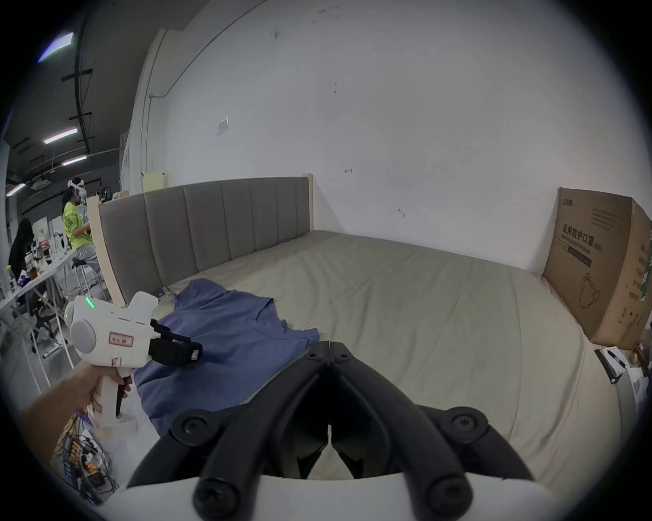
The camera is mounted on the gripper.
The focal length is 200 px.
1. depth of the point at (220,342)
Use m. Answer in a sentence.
From where the picture was taken, the point at (220,342) is about 0.357 m away.
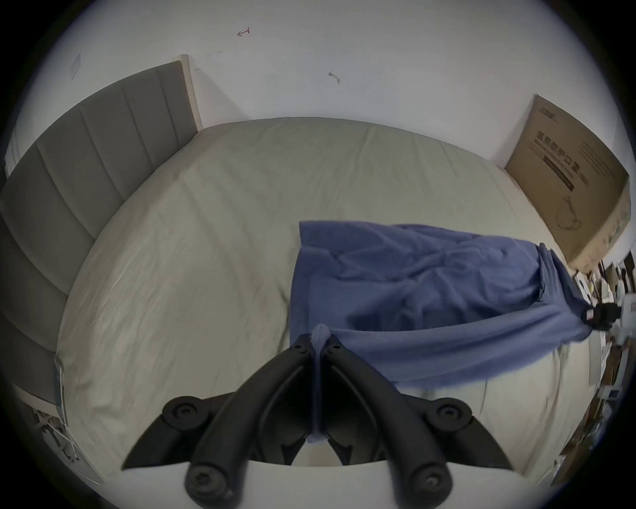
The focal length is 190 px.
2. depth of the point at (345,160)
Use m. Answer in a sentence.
From where the picture was taken, the point at (345,160) is about 0.381 m away.
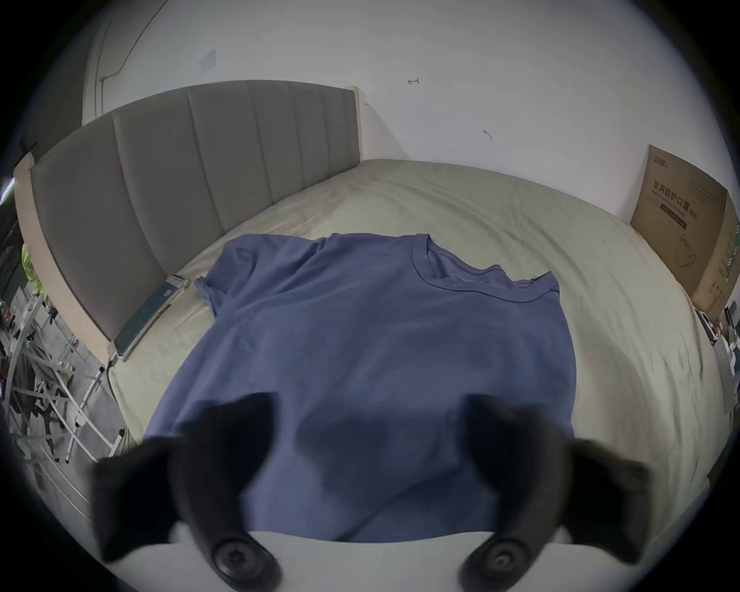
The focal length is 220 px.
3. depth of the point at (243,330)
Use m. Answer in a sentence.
From where the picture was taken, the point at (243,330) is about 0.192 m away.
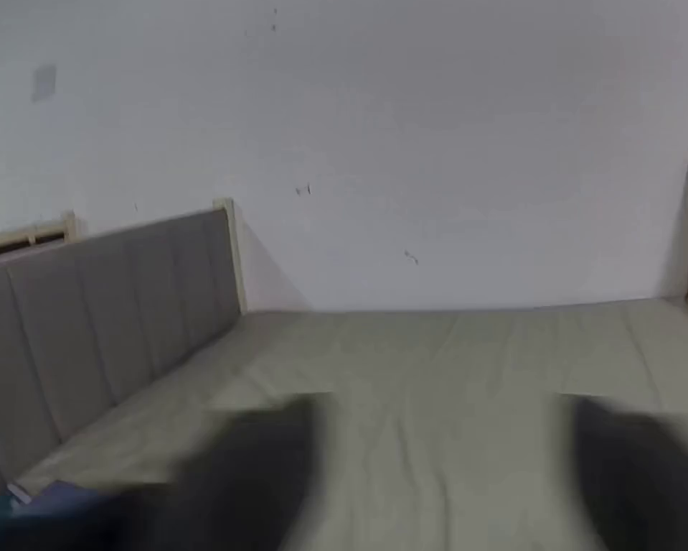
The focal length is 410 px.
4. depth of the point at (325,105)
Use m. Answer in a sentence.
From where the picture was taken, the point at (325,105) is about 1.208 m away.
